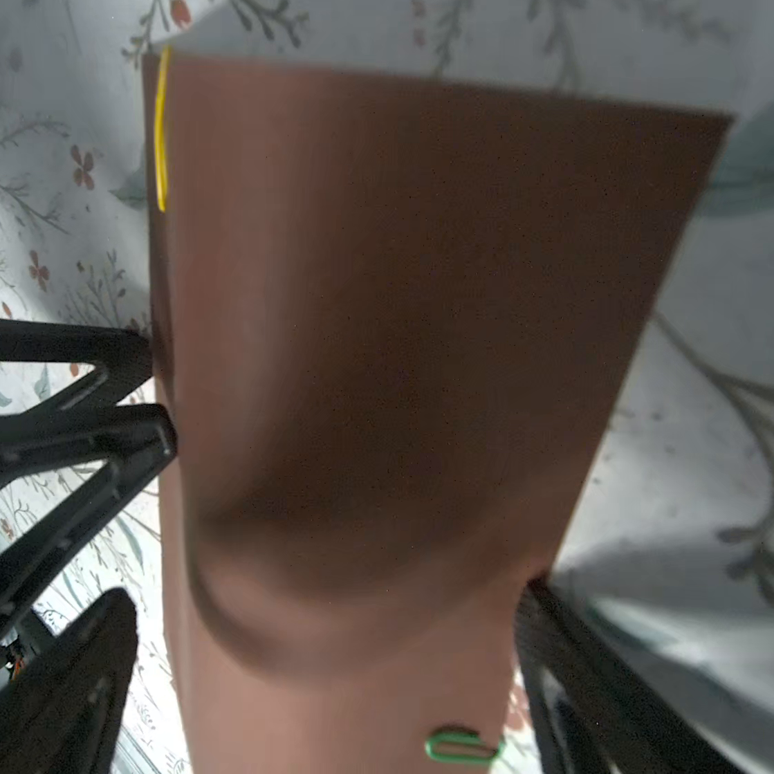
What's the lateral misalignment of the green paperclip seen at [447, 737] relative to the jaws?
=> Right by 2.7 cm
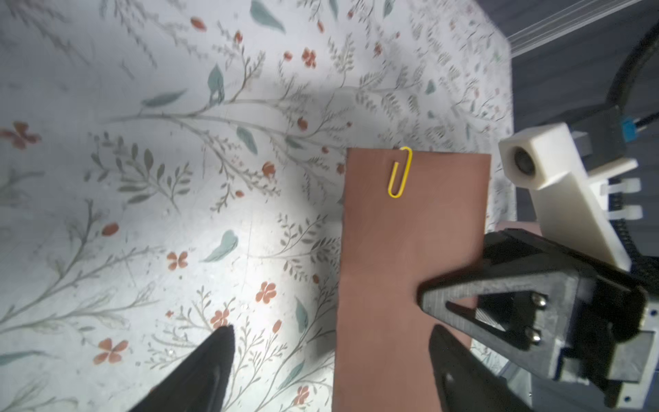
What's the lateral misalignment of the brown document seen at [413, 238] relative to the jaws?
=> Right by 5.4 cm
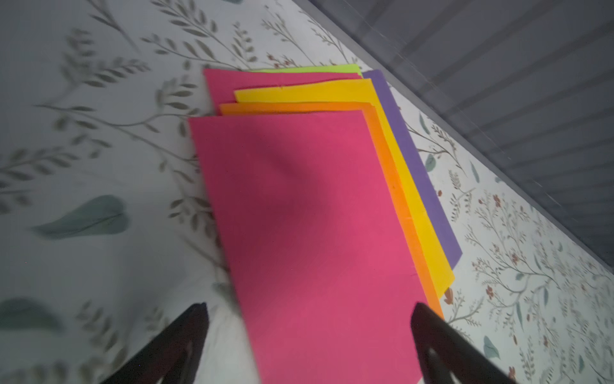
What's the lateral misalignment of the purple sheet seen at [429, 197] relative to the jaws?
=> Right by 13.1 cm
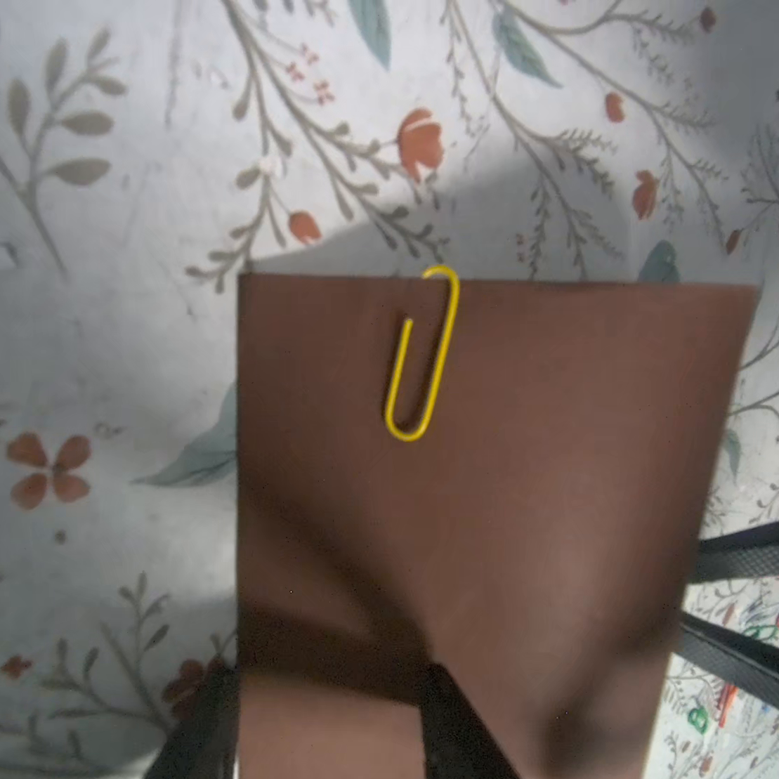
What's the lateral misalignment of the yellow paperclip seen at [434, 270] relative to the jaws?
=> Right by 2.4 cm
